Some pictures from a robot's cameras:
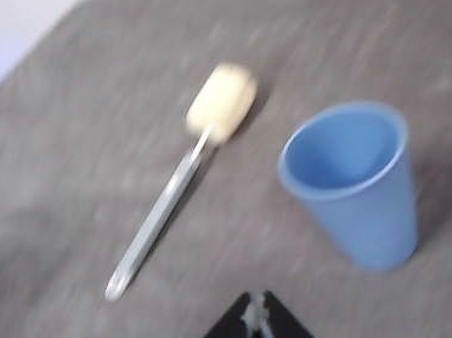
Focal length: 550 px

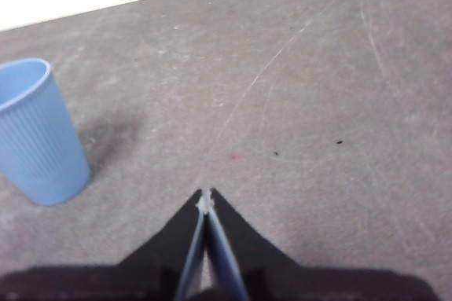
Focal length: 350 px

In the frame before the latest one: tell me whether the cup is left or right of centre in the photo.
Right.

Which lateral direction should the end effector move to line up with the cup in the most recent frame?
Left.

